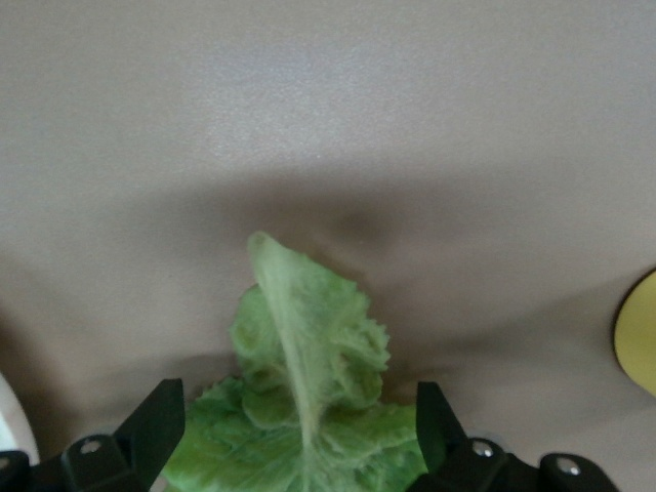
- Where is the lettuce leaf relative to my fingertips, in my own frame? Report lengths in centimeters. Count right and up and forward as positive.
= [-0.1, -0.8, -1.0]
